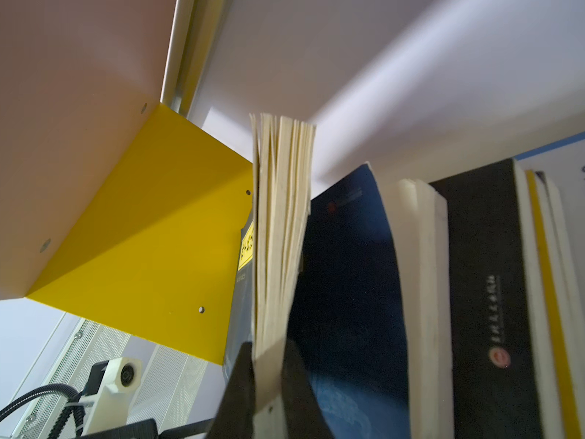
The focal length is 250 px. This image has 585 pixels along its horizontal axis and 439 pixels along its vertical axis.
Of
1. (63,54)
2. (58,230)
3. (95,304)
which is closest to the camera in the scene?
(63,54)

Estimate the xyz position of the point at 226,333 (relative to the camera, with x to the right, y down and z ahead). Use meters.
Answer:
(-0.066, 0.103, 0.237)

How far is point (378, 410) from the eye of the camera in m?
0.106

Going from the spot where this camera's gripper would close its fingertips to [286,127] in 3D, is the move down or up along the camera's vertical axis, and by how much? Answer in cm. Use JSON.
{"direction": "up", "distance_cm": 7.8}

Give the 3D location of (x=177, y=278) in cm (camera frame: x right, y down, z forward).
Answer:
(-10.9, 5.2, 22.3)

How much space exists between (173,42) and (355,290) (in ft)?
0.722

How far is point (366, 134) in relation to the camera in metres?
0.266

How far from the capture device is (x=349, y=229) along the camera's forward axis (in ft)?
0.443

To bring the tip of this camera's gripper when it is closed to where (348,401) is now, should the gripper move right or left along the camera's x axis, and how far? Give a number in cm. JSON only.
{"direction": "right", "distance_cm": 3.6}

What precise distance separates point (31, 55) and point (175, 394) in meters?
0.549

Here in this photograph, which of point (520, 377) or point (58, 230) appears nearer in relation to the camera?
point (520, 377)

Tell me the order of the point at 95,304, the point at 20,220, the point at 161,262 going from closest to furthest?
the point at 20,220 → the point at 95,304 → the point at 161,262

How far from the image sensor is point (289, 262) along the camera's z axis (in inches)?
3.28

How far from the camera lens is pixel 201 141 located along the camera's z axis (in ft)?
0.865

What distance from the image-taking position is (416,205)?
0.413 feet

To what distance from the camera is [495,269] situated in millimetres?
113

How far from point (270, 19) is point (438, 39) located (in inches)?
4.81

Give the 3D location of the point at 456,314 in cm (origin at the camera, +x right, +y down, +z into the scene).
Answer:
(7.1, 3.9, 11.8)

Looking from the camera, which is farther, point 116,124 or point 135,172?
point 135,172

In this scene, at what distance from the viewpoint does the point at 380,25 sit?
17.9 cm

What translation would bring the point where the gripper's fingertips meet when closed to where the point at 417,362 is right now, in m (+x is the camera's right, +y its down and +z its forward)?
(0.059, 0.004, 0.007)

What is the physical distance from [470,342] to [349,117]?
0.202 metres

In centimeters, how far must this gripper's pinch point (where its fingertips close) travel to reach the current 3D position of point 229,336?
15.7

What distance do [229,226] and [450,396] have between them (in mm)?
210

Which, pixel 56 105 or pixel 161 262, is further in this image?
pixel 161 262

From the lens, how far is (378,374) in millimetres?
110

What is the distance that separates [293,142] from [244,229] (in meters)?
0.185
